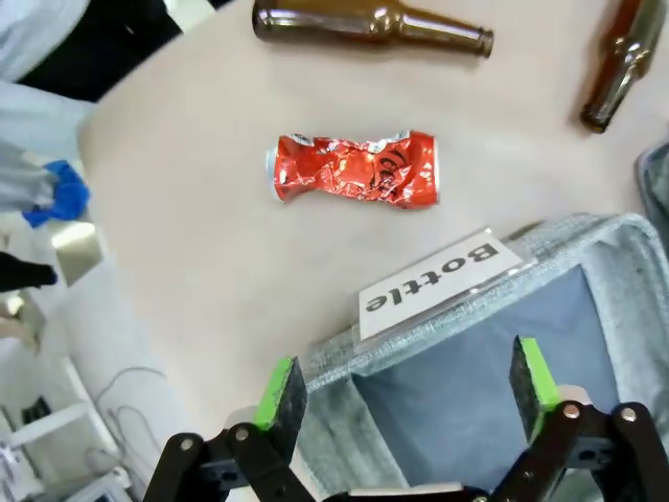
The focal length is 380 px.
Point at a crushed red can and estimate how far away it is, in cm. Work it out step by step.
Location: (393, 172)
Opposite edges: (269, 174), (438, 169)
Size in the image = sqrt((438 - 269)^2 + (174 - 169)^2) = 169 px
Real size: about 11.6 cm
Depth = focal length * real size / size in the image = 380 * 11.6 / 169 = 26.1 cm
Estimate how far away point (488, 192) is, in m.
0.280
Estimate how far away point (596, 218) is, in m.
0.219
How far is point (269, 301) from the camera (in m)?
0.310
